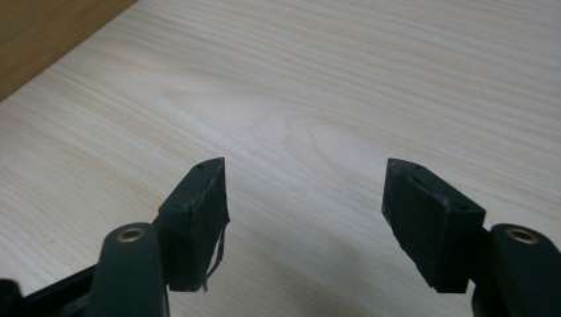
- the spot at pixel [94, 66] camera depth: 18 centimeters
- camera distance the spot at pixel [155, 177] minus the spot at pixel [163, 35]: -6 centimeters
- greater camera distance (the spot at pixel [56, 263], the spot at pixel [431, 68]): the spot at pixel [431, 68]
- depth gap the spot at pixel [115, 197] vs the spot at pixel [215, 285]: 2 centimeters
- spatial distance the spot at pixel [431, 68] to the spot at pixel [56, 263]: 22 centimeters
